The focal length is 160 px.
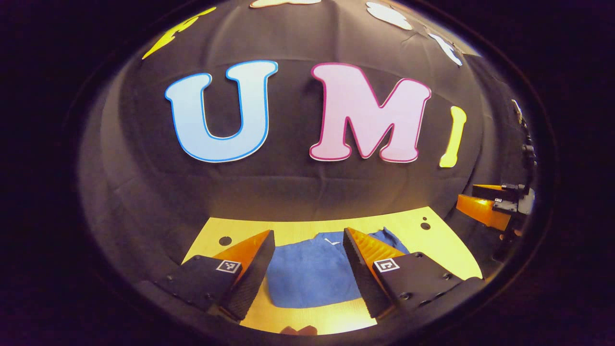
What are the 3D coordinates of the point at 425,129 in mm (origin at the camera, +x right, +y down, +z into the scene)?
(382, -174, 366)

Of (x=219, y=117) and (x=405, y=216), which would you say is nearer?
(x=219, y=117)

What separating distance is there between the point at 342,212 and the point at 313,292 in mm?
356

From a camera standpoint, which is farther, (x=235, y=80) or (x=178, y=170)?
(x=178, y=170)

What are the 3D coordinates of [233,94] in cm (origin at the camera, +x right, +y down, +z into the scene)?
(-17.5, -22.2, 28.3)

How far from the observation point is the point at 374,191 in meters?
0.51

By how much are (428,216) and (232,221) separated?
93.4 centimetres

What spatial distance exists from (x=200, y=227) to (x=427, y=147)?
1007 millimetres

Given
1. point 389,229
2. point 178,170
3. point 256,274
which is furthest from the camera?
point 389,229

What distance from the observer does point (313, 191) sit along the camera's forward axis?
493 mm

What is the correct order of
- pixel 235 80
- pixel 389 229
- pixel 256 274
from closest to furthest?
pixel 256 274, pixel 235 80, pixel 389 229

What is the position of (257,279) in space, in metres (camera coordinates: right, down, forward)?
(-0.037, 0.087, 0.087)

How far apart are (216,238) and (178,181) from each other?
0.29 meters

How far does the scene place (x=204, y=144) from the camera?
346mm

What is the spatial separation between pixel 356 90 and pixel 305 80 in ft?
0.40

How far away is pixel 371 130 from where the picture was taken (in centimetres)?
36.2

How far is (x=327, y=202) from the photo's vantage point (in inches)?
21.00

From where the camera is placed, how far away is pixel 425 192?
54.7 centimetres

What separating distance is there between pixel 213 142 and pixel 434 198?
968 mm

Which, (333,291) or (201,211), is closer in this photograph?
(333,291)

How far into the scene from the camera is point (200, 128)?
317 mm

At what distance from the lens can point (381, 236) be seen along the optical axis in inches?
20.45

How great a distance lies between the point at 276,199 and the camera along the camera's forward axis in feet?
1.65
